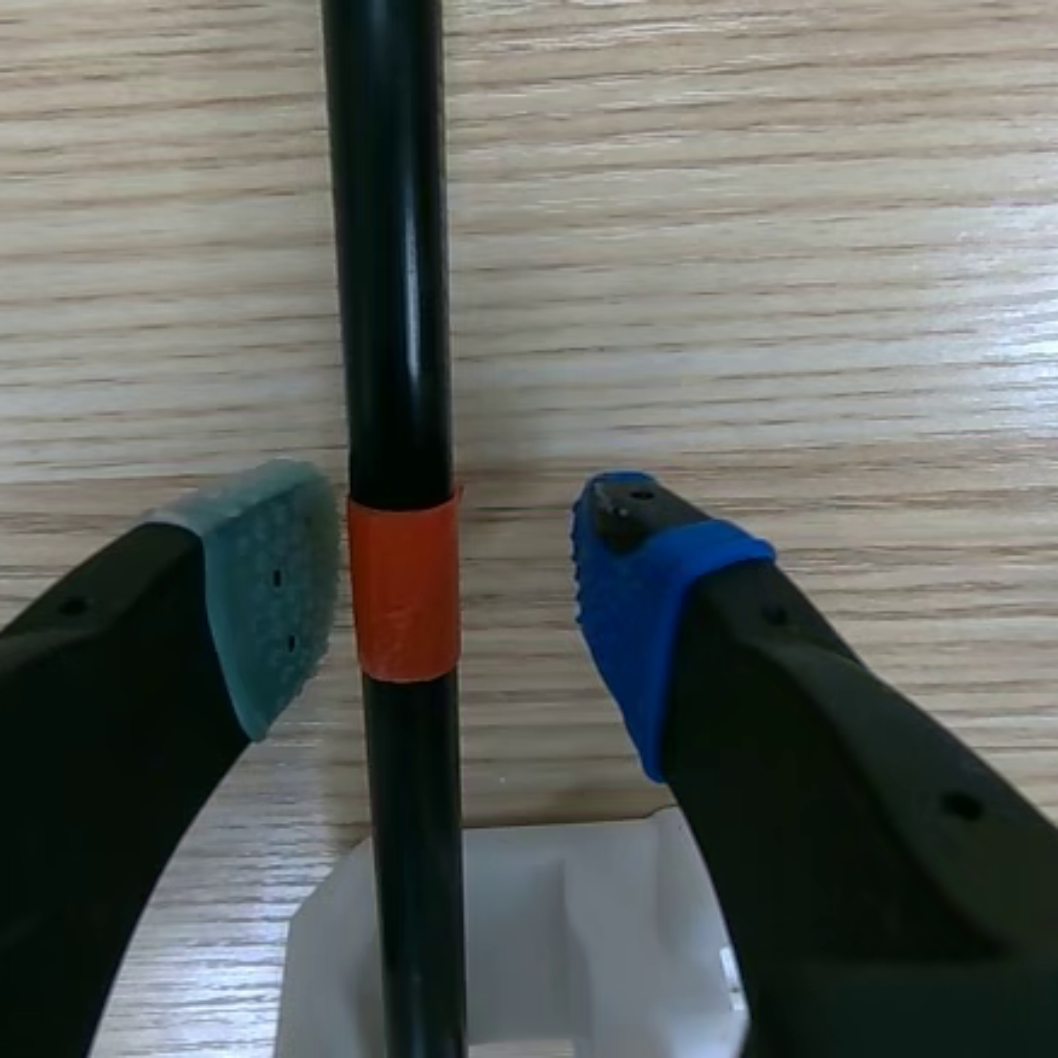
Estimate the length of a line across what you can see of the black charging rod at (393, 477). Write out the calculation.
Real size ≈ 1.1 cm
Opposite edges: (350, 479), (453, 476)
Size in pixels = √((453 − 350)² + (479 − 476)²) = 103 px
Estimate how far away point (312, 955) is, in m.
0.146
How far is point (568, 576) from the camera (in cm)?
14.4
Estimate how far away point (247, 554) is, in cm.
9.1
